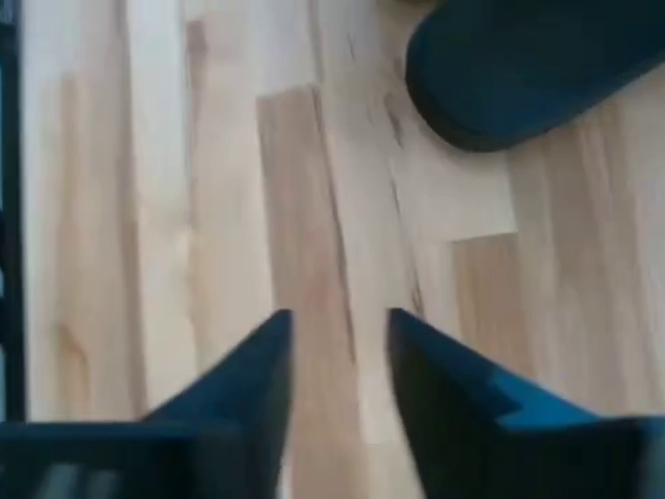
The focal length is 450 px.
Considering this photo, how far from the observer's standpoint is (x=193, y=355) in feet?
0.851

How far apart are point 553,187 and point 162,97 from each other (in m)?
0.230

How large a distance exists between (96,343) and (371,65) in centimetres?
23.6

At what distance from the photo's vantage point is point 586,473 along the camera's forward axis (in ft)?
0.145

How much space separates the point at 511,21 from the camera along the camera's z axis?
218mm

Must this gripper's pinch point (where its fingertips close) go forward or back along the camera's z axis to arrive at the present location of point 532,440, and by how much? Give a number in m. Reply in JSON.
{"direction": "back", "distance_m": 0.057}

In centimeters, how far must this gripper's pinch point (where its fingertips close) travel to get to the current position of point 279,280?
14.5

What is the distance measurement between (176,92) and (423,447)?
0.261 meters

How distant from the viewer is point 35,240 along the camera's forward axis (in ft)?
0.964

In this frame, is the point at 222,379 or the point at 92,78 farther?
the point at 92,78

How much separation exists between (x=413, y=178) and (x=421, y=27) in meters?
0.076

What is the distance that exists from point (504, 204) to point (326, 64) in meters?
0.123

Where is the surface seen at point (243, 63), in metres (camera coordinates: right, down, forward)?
(-0.054, -0.112, 0.267)

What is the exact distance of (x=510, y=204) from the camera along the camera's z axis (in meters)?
0.226

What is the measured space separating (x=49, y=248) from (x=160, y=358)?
0.369 ft

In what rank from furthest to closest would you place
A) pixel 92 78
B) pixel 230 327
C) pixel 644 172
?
pixel 92 78 > pixel 230 327 > pixel 644 172

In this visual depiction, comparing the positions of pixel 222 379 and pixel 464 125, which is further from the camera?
pixel 464 125

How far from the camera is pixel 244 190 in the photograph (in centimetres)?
25.9

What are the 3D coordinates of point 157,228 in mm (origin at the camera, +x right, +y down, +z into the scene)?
(-108, -13, 272)

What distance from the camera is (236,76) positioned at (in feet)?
0.876

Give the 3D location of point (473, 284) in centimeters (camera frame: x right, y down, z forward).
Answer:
(6.9, 1.7, 22.7)

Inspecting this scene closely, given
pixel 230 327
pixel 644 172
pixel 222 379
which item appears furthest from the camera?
pixel 230 327

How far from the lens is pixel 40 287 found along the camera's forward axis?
0.290m

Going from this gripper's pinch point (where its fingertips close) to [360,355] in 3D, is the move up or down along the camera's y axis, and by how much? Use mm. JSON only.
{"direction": "down", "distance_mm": 36}

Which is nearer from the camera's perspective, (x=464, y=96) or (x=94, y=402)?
(x=464, y=96)

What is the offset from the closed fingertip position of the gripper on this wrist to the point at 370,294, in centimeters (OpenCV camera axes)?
(1.6, 0.5, 12.9)

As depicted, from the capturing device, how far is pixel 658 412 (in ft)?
0.676
